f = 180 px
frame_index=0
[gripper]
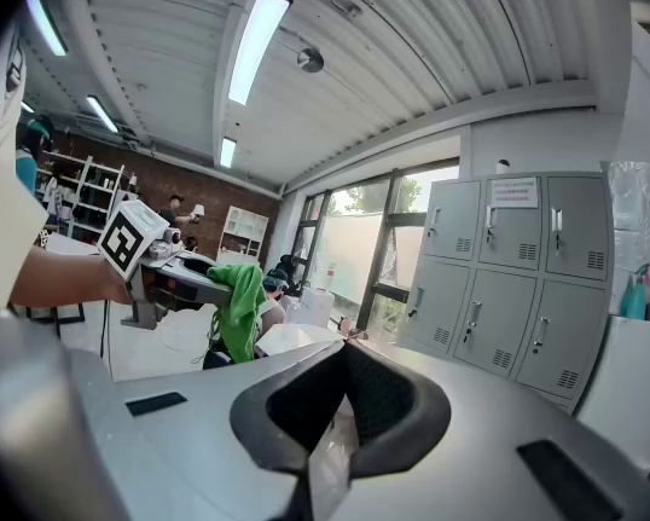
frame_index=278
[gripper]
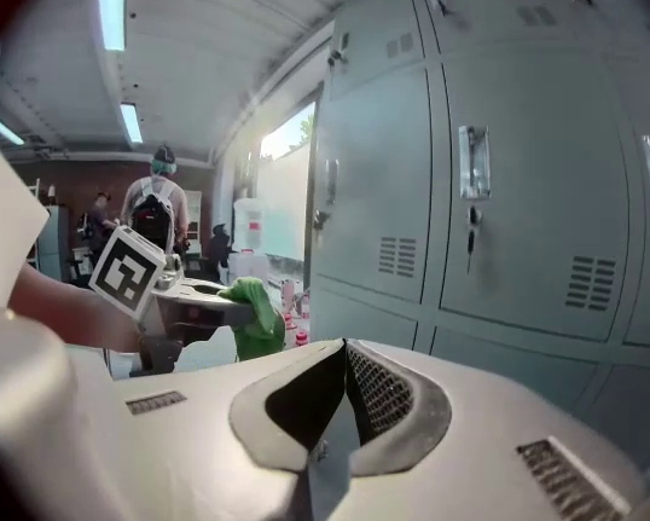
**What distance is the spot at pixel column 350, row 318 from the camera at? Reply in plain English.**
The depth is 0.39 metres.

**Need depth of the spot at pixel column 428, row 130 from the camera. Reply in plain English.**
Its depth is about 0.23 metres.

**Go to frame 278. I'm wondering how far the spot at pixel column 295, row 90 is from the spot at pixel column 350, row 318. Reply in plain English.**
Straight line: 2.30 metres.

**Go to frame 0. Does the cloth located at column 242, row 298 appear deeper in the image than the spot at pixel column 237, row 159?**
no

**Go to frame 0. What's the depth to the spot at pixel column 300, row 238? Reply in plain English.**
The camera is 4.20 metres from the spot at pixel column 300, row 238.

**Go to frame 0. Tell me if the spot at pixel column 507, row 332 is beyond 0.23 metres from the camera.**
yes

